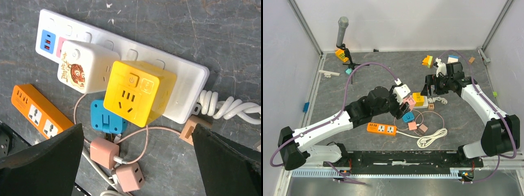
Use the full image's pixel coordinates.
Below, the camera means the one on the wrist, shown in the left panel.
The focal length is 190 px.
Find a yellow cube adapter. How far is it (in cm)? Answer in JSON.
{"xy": [139, 92], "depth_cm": 20.1}
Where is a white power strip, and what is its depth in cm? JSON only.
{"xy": [188, 83], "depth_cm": 23.5}
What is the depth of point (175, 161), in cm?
29.3
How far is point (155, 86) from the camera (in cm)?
19.1
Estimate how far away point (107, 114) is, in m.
0.316
